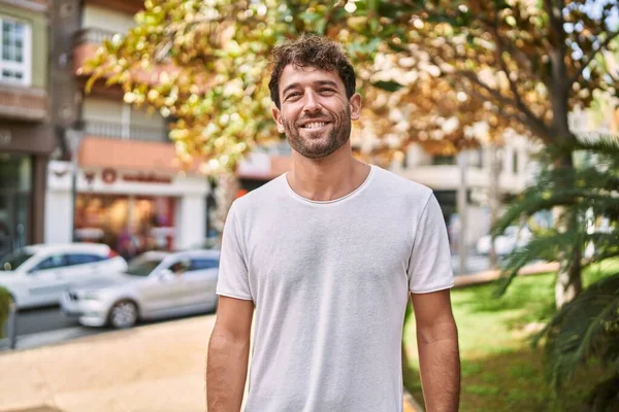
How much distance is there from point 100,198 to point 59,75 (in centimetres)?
430

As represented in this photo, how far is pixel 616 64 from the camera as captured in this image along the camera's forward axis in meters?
11.2

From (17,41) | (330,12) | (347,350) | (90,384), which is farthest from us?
(17,41)

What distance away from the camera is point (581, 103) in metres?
8.35

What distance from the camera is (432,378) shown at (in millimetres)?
1954

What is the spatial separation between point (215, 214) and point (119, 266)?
5.98 metres

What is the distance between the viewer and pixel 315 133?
79.3 inches

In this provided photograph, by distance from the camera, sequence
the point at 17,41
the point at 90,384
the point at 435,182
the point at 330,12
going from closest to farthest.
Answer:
the point at 330,12 → the point at 90,384 → the point at 17,41 → the point at 435,182

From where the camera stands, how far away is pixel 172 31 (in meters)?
7.18

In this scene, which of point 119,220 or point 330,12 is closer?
point 330,12

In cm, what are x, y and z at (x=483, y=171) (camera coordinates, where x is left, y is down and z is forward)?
(-1048, -208, 3950)

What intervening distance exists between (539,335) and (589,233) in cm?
71

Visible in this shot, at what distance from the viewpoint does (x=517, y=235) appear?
5395 millimetres

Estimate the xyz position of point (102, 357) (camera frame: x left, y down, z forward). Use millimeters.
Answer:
(2516, 1851, 7969)

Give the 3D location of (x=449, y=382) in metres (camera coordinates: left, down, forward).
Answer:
(-0.41, 0.52, 1.93)

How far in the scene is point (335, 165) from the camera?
2.05m

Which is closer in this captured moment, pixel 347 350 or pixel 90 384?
pixel 347 350

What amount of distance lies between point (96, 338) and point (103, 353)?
1.07 m

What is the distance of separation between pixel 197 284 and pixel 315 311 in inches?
454

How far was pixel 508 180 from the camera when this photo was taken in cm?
4116

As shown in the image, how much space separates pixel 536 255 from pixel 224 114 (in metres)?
4.29

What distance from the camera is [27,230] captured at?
20094 mm

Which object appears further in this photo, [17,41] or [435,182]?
[435,182]
